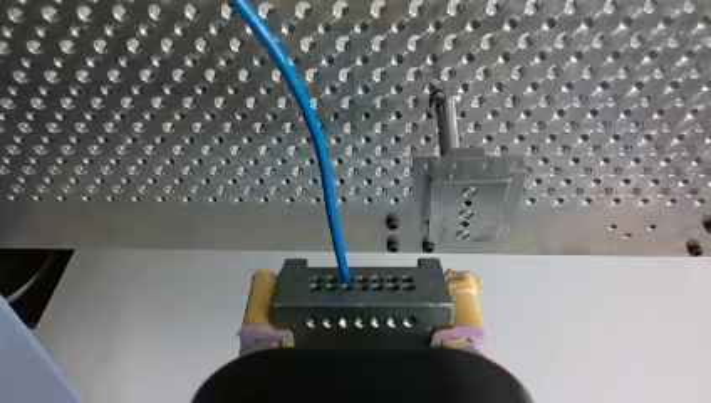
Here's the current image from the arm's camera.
How far is the spot at (567, 229) beyond the spot at (416, 182) as seen from the camera?
A) 0.76 m
B) 0.09 m
C) 0.37 m
D) 0.18 m
D)
What distance is the spot at (651, 175) from the camera at?
A) 1.54 m
B) 0.17 m
C) 0.35 m
D) 0.73 m
C)
How far is the spot at (535, 371) from me, looking through this camera?
A) 0.25 m
B) 1.37 m
C) 0.77 m
D) 0.44 m
C)
Which one is closer up, the spot at (606, 240) or the spot at (606, 120)?
A) the spot at (606, 240)
B) the spot at (606, 120)
B)
The spot at (621, 98): less than 0.6 m from camera?
A) Yes
B) No
A)
